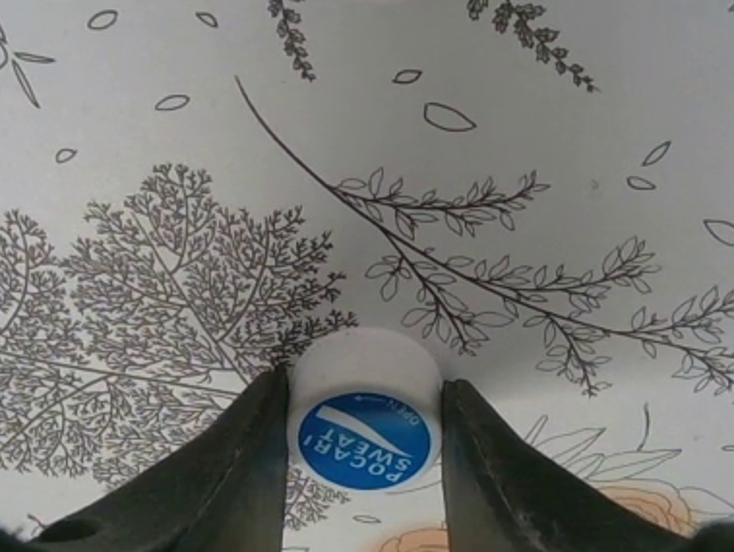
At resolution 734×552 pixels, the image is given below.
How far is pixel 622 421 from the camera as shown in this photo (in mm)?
152

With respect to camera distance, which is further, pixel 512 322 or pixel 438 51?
pixel 512 322

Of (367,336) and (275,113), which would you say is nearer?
(275,113)

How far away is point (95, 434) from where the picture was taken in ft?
0.53

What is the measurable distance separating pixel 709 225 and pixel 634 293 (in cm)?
1.7

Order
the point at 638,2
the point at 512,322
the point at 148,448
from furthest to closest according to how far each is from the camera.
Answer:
the point at 148,448
the point at 512,322
the point at 638,2

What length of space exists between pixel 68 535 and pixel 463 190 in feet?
0.27

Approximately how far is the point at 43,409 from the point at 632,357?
120mm

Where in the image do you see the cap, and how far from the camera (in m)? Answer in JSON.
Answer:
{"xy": [361, 432], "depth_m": 0.141}

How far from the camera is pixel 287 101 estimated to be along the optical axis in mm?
121

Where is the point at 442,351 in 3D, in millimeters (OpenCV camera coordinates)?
(14, 14, 145)

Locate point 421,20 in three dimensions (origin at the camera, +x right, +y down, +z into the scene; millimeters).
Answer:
(8, -38, 113)

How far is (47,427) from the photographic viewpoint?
0.529 feet

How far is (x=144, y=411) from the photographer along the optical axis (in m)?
0.16

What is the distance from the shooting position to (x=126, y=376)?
153mm

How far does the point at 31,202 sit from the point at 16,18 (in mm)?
32

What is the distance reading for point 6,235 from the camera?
13.7cm

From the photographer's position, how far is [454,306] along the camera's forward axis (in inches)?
5.51
